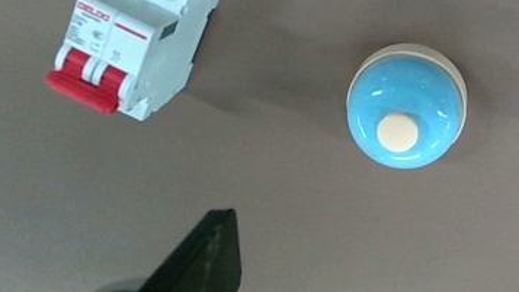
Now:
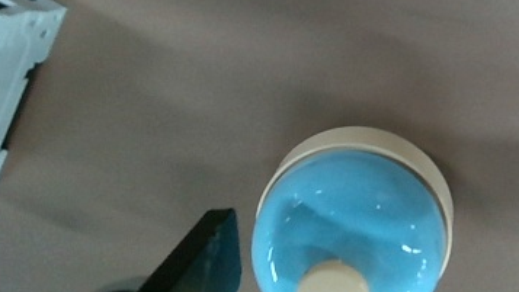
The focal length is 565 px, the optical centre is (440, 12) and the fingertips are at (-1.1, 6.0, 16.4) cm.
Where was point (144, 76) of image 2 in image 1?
[275, 15]
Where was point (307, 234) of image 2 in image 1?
[380, 100]
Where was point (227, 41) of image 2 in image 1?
out of view
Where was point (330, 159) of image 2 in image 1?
[392, 60]
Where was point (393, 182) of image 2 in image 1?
[430, 74]
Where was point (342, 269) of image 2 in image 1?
[402, 116]
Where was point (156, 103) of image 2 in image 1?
[282, 32]
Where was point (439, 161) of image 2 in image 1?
[457, 64]
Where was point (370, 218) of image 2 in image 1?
[417, 93]
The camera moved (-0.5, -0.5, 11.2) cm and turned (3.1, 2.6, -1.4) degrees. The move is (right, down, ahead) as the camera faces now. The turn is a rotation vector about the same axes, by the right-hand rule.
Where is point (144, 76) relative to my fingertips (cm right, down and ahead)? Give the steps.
Same point in image 1: (275, 15)
Lens distortion: small
Corrected for the turn = (275, 15) rotated by (-3.1, -2.6, 1.4) degrees = (246, 41)
Disparity in x = 246 - 144 = 102 px
Pixels from centre = 246 - 440 = -194 px
Depth = (focal length * move right - pixels from centre * move ahead) / disparity = (565 * (-0.5) - (-194) * 11.2) / 102 = (-282.5 - (-2172.8)) / 102 = 1890.3 / 102 = 18.5 cm
Right of the camera = (x - centre x) * depth / focal length = (144 - 440) * 18.5 / 565 = -9.7 cm
Down from the camera = (y - centre y) * depth / focal length = (76 - 12) * 18.5 / 565 = 2.1 cm
Offset = (right, down, depth) - fingertips = (-9.7, 2.1, 18.5) - (-1.1, 6.0, 16.4) = (-8.6, -3.9, 2.1) cm
Would the fingertips close on that exact spot? no
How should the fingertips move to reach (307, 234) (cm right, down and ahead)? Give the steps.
Same point in image 1: (380, 100)
Lens distortion: small
Corrected for the turn = (380, 100) rotated by (-3.1, -2.6, 1.4) degrees = (351, 130)
Disparity in y = 130 - 234 = -104 px
Pixels from centre = 130 - 12 = 118 px
Depth = (focal length * move down - pixels from centre * move ahead) / disparity = (565 * (-0.5) - 118 * 11.2) / (-104) = (-282.5 - 1321.6) / (-104) = -1604.1 / (-104) = 15.4 cm
Right of the camera = (x - centre x) * depth / focal length = (307 - 440) * 15.4 / 565 = -3.6 cm
Down from the camera = (y - centre y) * depth / focal length = (234 - 12) * 15.4 / 565 = 6.1 cm
Offset = (right, down, depth) - fingertips = (-3.6, 6.1, 15.4) - (-1.1, 6.0, 16.4) = (-2.5, 0.1, -1.0) cm
Would the fingertips close on that exact spot? maybe
